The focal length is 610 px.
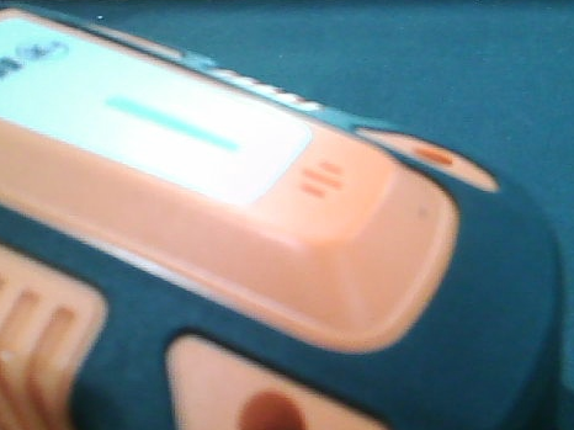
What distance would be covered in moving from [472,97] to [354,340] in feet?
1.479

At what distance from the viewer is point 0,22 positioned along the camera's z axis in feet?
0.275

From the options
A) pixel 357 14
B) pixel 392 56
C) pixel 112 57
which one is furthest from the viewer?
pixel 357 14

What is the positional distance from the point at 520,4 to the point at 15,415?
636mm

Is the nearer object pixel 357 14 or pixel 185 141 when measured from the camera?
pixel 185 141

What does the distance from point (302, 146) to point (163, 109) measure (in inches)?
0.68

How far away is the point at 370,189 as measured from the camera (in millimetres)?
67

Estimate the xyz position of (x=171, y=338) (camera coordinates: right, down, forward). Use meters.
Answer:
(-0.010, 0.011, 0.054)

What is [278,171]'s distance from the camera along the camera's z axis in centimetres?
6.8

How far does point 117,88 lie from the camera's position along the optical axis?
2.96 inches

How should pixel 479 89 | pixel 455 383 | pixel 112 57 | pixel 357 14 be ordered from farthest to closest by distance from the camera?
pixel 357 14, pixel 479 89, pixel 112 57, pixel 455 383

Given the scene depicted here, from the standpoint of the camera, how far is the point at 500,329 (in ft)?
0.186

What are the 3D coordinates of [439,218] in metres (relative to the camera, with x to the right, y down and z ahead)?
(0.016, 0.000, 0.065)

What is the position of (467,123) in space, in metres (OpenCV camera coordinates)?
(0.130, -0.066, 0.445)

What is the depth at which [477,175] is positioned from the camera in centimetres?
7.3

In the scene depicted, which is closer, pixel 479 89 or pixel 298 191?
pixel 298 191

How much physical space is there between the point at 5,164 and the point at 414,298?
0.042 meters

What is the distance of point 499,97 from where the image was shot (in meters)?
0.469

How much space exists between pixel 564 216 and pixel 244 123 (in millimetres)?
329

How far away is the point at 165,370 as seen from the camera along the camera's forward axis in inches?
2.10

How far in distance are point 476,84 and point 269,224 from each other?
0.466 m

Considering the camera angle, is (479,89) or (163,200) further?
(479,89)

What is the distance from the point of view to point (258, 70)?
0.543m
